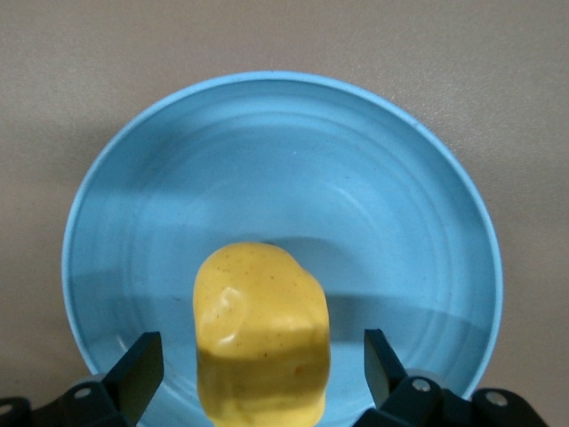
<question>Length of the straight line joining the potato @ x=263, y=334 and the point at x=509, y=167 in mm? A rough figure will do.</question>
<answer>130 mm</answer>
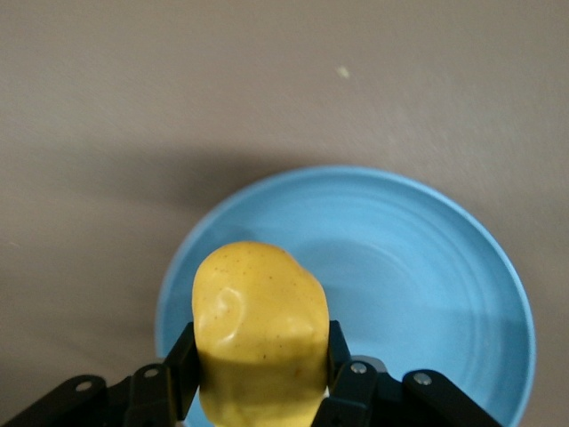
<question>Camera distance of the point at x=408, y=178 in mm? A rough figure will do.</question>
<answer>185 mm</answer>
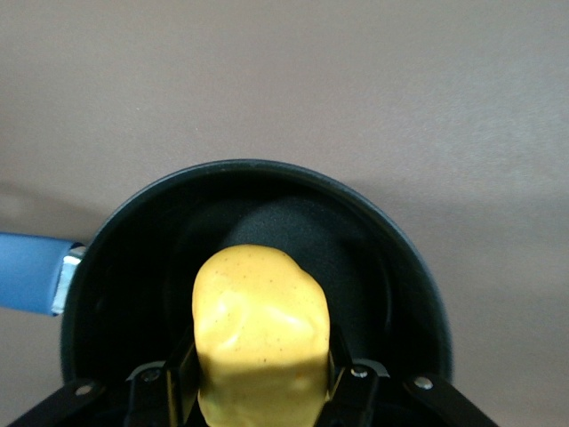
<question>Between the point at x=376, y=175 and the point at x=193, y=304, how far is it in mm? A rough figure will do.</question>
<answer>135 mm</answer>
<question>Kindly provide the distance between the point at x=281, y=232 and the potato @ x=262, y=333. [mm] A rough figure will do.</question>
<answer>101 mm</answer>
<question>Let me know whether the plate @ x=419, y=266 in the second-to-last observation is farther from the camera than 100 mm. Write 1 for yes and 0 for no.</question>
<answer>1</answer>
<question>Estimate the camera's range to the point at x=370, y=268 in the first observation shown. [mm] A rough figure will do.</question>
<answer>164 mm</answer>
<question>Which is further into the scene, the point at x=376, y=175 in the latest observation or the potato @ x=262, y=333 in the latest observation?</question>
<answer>the point at x=376, y=175 in the latest observation</answer>
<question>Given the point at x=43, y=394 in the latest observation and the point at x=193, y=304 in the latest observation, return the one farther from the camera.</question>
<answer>the point at x=43, y=394 in the latest observation</answer>
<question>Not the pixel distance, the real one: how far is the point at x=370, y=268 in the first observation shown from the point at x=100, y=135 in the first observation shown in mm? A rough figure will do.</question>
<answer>148 mm</answer>
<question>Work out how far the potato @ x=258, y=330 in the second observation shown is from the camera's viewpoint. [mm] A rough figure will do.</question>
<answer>123 mm</answer>
